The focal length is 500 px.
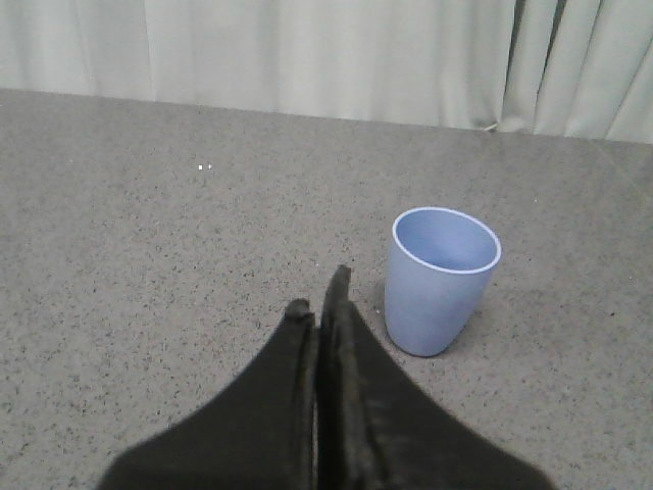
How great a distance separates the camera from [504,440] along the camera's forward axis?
35.8 cm

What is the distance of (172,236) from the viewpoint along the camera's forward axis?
1.657 ft

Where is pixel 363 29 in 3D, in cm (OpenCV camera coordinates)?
(5.0, -26.7, 69.5)

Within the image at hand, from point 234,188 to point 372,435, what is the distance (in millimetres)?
537

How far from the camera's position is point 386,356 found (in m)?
0.092

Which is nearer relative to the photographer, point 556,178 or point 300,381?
point 300,381

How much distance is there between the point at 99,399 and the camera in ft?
1.162

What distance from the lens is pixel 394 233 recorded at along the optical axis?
14.41 inches

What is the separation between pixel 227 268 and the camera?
18.65 inches

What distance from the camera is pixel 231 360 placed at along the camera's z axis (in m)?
0.390

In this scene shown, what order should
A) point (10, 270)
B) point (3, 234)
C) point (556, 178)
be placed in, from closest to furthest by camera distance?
point (10, 270) → point (3, 234) → point (556, 178)

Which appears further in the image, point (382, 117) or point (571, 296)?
point (382, 117)

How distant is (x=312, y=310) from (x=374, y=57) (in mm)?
427

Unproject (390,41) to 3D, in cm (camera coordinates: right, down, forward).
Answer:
(8.8, -25.4, 70.4)

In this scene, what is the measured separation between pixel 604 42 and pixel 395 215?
0.424 m

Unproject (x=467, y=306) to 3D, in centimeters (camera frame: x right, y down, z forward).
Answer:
(10.2, 6.1, 36.5)

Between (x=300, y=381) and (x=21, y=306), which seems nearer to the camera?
(x=300, y=381)

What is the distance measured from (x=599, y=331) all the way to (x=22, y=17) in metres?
0.793

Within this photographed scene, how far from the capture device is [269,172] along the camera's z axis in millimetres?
625

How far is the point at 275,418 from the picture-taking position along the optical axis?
2.73 inches

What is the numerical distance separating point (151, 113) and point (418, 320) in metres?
0.528

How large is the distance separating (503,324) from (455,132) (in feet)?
1.300

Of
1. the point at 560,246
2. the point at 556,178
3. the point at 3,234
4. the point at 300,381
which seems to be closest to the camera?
the point at 300,381
